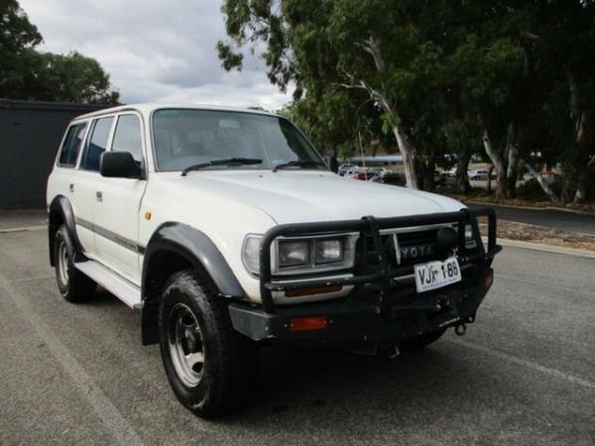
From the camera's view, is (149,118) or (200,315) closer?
(200,315)

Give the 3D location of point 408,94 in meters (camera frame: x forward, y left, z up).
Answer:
(14.27, -3.06, 3.55)

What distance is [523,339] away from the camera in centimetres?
432

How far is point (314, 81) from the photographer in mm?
16703

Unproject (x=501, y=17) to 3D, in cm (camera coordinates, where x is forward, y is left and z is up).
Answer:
(1555, -615, 621)

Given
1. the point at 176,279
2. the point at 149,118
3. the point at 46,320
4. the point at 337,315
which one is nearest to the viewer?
the point at 337,315

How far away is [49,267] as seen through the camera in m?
7.46

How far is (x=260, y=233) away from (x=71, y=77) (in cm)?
4808

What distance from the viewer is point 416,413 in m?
3.04

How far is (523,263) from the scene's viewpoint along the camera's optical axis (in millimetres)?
7652

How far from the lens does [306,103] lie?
17.4 metres

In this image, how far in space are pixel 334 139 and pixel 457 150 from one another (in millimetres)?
4311

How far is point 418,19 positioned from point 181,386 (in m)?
15.1

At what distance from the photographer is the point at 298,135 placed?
469 cm

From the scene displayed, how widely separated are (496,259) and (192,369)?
238 inches

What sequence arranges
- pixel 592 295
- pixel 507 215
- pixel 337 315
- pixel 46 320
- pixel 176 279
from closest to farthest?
pixel 337 315 < pixel 176 279 < pixel 46 320 < pixel 592 295 < pixel 507 215

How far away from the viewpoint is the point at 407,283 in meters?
2.89

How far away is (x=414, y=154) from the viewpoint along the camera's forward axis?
57.6ft

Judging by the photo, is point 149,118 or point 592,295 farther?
point 592,295

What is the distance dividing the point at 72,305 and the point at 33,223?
28.9ft

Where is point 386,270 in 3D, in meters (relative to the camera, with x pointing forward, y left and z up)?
(2.63, -0.45, -0.24)

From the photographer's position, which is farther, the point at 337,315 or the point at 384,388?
the point at 384,388

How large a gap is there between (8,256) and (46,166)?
358 inches
